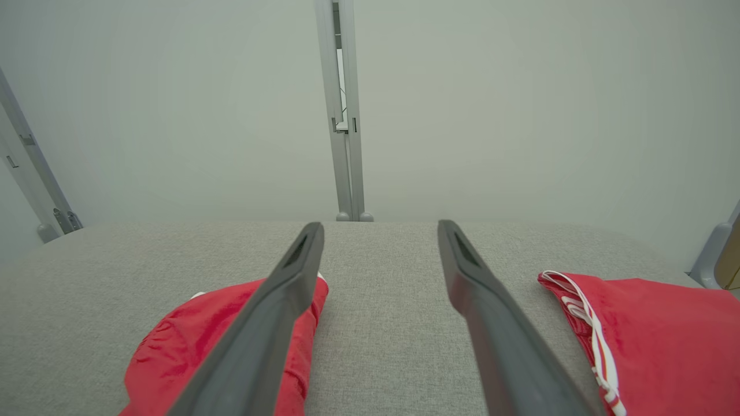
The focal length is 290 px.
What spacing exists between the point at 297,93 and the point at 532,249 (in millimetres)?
606

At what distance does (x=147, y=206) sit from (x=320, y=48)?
0.757 metres

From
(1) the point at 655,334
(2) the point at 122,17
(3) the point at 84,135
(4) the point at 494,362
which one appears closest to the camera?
(4) the point at 494,362

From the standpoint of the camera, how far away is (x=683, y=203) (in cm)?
68.2

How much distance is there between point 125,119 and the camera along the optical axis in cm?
79.0

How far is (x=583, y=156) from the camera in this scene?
0.670 m

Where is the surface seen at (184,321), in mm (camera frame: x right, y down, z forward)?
(-168, 105, 256)

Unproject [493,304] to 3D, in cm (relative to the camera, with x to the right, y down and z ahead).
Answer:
(3.2, 2.5, 7.3)

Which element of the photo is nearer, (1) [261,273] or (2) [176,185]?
(1) [261,273]

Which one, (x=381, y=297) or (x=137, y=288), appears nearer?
(x=381, y=297)

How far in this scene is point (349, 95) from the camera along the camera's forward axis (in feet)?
2.242

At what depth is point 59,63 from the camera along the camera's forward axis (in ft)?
2.433

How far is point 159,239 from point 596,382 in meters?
0.603

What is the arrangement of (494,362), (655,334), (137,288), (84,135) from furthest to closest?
1. (84,135)
2. (137,288)
3. (655,334)
4. (494,362)

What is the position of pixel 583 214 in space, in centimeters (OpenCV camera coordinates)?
(56.1, 1.9, 73.1)

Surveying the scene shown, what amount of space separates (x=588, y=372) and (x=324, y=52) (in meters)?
0.708

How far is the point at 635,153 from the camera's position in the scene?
65.1cm

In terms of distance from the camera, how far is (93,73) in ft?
2.436

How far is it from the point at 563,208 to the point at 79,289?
96.9 centimetres

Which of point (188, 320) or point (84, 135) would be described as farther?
point (84, 135)

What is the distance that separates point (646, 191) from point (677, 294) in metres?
0.560

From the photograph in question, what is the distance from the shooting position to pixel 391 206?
0.795 meters

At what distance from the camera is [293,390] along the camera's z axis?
19.6 cm
